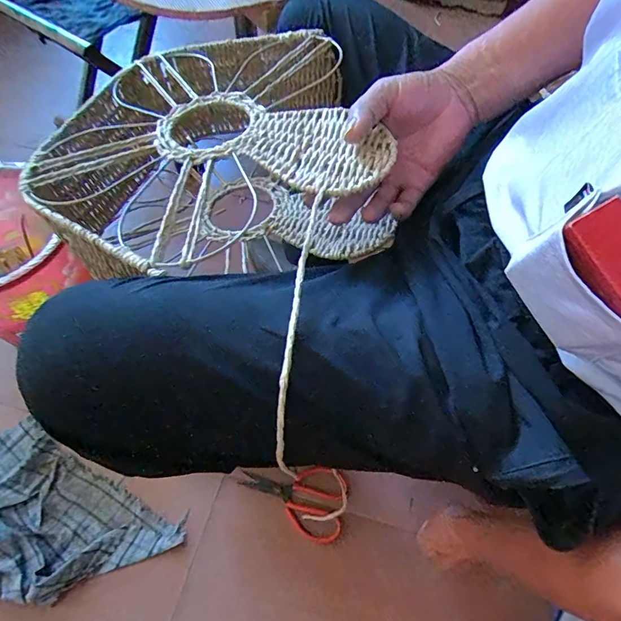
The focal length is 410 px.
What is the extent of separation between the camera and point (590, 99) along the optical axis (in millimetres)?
227

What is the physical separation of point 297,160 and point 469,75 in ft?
0.576

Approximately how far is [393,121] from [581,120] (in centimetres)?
17.9

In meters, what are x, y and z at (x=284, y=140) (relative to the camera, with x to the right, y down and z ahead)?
(-0.024, -0.157, 0.379)

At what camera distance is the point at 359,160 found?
1.187 feet

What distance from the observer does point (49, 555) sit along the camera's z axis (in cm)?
59.1

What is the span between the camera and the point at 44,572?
0.565m

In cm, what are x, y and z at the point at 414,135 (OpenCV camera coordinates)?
(9.9, -16.6, 38.7)

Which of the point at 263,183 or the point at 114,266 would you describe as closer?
the point at 114,266

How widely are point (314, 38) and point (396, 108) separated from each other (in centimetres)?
17.3

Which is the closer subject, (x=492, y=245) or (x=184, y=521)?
(x=492, y=245)

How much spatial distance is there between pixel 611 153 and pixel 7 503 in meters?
0.820

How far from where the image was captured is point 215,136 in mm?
583

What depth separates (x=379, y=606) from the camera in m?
0.615

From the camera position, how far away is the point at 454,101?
0.380 m

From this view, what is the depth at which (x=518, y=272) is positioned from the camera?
0.236 m

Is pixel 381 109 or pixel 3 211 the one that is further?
pixel 3 211

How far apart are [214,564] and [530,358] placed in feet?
1.847

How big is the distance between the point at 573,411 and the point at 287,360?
193 mm

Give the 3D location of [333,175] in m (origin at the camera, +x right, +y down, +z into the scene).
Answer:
(0.020, -0.117, 0.354)

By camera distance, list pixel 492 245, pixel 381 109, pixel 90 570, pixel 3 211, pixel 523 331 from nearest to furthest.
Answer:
1. pixel 523 331
2. pixel 492 245
3. pixel 381 109
4. pixel 90 570
5. pixel 3 211

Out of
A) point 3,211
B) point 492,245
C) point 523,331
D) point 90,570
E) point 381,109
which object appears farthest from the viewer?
point 3,211

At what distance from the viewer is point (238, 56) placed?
0.503 metres
